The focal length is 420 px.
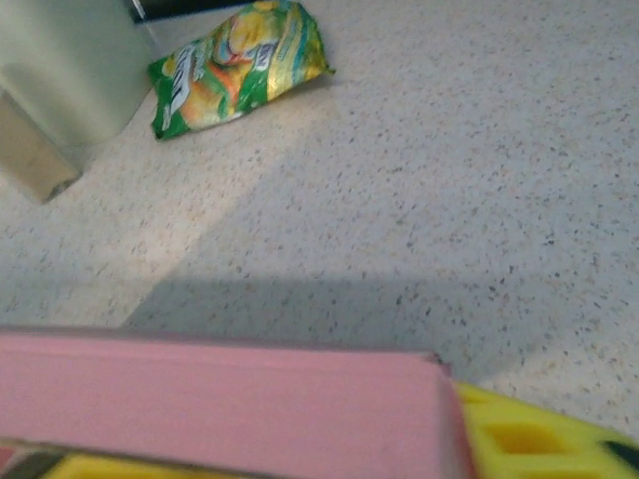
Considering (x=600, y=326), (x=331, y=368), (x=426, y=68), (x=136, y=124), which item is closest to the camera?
(x=331, y=368)

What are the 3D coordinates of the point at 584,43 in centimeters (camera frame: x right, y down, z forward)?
(20.1, -14.9, 31.6)

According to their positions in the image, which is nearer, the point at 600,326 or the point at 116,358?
the point at 116,358

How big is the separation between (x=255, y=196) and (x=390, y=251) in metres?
0.105

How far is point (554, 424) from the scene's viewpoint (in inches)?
2.68

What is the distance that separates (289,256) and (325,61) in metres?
0.177

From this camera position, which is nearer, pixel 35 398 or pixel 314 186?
pixel 35 398

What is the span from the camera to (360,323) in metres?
0.219

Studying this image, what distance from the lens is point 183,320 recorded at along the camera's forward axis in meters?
0.245

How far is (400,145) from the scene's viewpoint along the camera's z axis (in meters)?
0.293

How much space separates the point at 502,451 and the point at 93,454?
0.214 ft

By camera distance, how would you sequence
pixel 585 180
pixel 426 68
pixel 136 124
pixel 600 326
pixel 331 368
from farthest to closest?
1. pixel 136 124
2. pixel 426 68
3. pixel 585 180
4. pixel 600 326
5. pixel 331 368

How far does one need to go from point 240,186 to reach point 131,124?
155mm

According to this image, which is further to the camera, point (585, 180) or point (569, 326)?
point (585, 180)

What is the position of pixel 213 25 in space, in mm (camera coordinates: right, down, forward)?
(-118, -238, 472)

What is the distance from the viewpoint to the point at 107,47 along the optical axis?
1.183 ft

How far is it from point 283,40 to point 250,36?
31mm

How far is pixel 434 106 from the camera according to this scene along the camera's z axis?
30.9cm

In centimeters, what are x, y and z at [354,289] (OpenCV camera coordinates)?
(1.9, 2.7, 23.2)

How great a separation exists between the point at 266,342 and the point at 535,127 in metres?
0.220

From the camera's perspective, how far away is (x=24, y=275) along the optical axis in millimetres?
297

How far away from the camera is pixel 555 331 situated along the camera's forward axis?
0.640 feet

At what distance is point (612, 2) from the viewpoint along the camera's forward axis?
0.338 m
